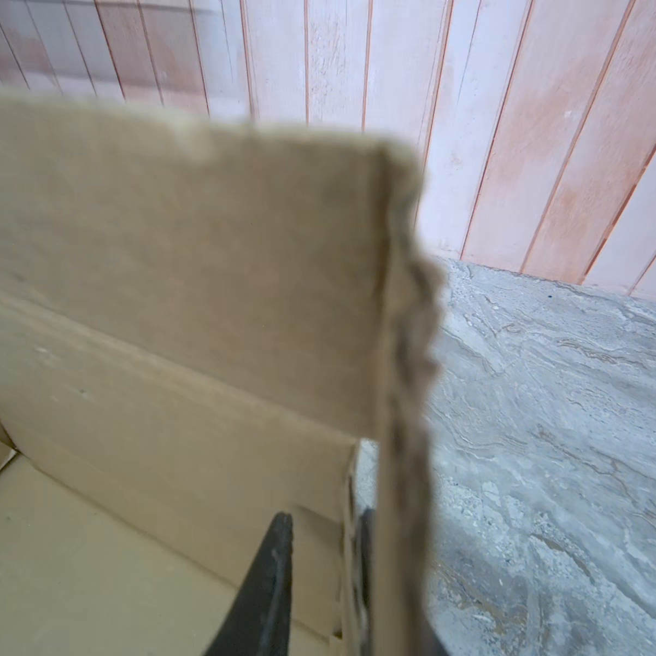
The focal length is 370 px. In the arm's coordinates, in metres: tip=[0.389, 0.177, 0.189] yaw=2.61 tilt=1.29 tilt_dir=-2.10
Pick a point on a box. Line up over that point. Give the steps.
Box: at (23, 548)
Going straight down, the gripper lands at: (329, 648)
Error right in the picture ~ -0.203 m
Error up in the picture ~ 0.051 m
Picture right, in the arm's axes = (cos(yaw), sin(yaw)) = (cos(2.61), sin(2.61)) = (-0.862, 0.507)
Picture up, in the arm's axes = (-sin(yaw), cos(yaw)) = (-0.507, -0.862)
Move = error right * picture right + error up * picture up = -0.203 * (-0.862, 0.507) + 0.051 * (-0.507, -0.862) = (0.149, -0.147) m
Target = tip + move = (0.389, 0.177) + (0.149, -0.147) = (0.538, 0.030) m
Distance to move = sqrt(0.149**2 + (-0.147)**2) = 0.209 m
Already lined up (within 0.02 m)? 0.209 >= 0.02, so no
